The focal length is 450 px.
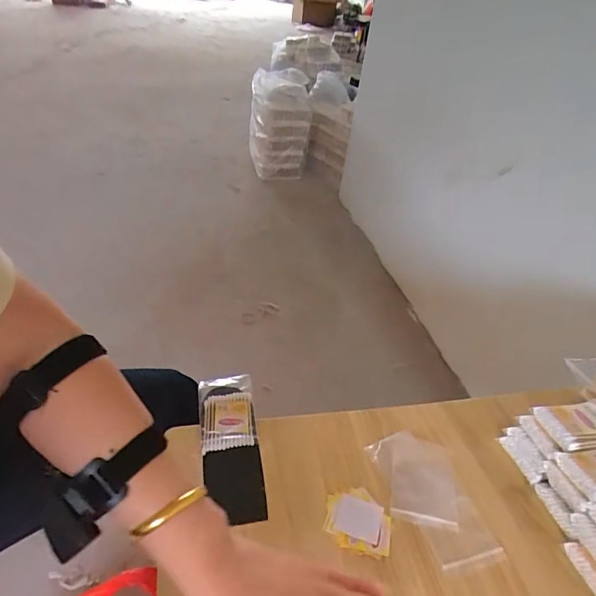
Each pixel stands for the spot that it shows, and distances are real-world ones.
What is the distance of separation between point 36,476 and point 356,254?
1373 mm

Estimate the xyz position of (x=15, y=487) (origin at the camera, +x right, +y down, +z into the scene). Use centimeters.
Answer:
(-31.0, 20.8, 48.3)

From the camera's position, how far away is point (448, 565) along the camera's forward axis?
0.43 metres

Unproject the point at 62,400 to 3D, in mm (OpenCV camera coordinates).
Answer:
(-170, 74, 319)

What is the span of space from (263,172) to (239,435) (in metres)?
2.05

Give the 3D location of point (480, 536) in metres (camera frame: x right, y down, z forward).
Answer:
(0.181, 0.237, 0.461)

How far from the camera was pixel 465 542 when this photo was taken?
1.480 feet

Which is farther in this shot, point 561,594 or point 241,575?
point 561,594

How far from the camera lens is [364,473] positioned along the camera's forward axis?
50.0cm

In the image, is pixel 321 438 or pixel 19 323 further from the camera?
pixel 321 438

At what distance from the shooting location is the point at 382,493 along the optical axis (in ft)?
1.58

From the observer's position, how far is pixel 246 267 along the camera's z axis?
1.79 metres

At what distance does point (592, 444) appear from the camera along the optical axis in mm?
488

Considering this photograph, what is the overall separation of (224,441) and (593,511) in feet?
1.21

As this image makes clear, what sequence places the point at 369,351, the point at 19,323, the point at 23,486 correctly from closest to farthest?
the point at 19,323 → the point at 23,486 → the point at 369,351

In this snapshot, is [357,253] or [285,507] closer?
[285,507]

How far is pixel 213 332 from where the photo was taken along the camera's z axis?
4.906ft

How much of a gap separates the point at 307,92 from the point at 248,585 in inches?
98.81

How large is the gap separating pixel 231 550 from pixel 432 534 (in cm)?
21.6

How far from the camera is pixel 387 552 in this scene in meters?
0.43

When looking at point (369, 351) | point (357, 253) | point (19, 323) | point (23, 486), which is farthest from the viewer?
point (357, 253)

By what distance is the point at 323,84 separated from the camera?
2.42m

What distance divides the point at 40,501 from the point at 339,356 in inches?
36.88
